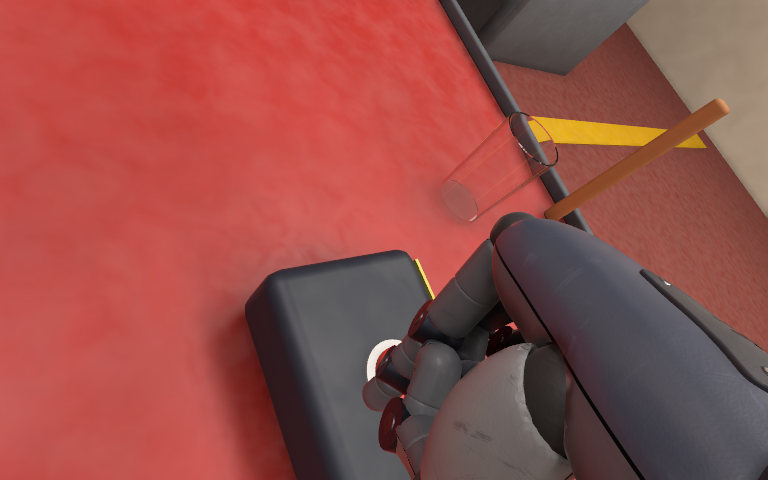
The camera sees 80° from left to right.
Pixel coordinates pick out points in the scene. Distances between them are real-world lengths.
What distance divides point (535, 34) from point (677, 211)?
173.7 centimetres

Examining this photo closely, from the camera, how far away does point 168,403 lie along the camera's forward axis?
1.008 feet

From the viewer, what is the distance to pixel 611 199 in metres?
2.91

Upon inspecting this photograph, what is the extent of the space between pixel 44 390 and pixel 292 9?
1.657ft

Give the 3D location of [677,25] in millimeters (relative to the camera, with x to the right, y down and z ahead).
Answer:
(3264, -2386, 5122)

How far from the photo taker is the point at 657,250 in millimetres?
2919

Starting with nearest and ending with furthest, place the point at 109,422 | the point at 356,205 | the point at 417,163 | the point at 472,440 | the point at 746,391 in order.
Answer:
the point at 746,391 < the point at 472,440 < the point at 109,422 < the point at 356,205 < the point at 417,163

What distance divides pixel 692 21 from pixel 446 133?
19.333ft

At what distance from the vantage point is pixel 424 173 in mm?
575

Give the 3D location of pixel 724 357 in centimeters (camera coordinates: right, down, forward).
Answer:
(5.7, 2.0, 7.7)

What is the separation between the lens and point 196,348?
33.3 cm

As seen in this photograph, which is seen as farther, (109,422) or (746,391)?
(109,422)

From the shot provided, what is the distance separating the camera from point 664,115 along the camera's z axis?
14.724 ft

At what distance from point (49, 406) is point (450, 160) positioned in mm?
495

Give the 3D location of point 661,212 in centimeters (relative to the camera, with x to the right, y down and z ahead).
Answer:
(196.3, -19.5, 325.8)

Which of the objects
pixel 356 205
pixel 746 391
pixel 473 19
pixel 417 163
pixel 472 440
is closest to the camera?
pixel 746 391

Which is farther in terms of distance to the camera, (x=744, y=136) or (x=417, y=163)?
(x=744, y=136)

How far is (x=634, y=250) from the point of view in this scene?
9.006 ft

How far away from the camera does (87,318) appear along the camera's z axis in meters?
0.30

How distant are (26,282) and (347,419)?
0.737 feet

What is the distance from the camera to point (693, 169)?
4155 millimetres

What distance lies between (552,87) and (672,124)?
2.02 metres

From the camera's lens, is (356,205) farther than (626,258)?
Yes
